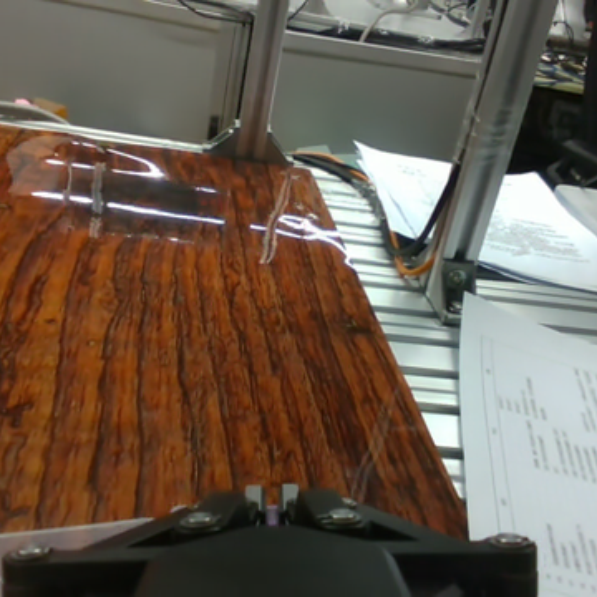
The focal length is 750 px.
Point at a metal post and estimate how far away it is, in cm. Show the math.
Pixel: (496, 118)
Edges: (463, 150), (508, 163)
Span in pixels = sqrt((508 - 463)^2 + (163 - 150)^2) = 47 px
Physical span: about 3.2 cm
Depth = focal length * physical span / span in pixels = 750 * 3.2 / 47 = 51.1 cm
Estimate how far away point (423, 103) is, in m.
2.148
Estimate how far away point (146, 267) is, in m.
0.533
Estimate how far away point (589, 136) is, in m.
2.050
